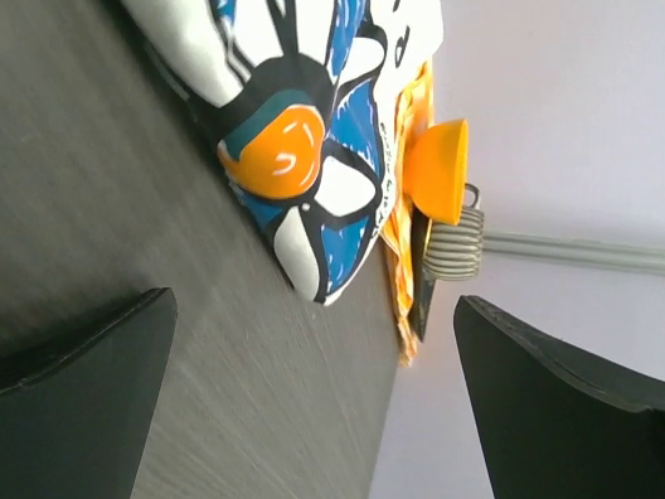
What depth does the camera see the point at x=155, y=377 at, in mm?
133 mm.

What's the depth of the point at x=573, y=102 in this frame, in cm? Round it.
63 cm.

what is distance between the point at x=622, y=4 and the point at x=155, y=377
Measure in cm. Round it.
61 cm.

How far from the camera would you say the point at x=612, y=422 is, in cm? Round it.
7 cm.

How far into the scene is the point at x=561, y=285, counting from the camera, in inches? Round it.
31 in.

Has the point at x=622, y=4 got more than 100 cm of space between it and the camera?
Nope.

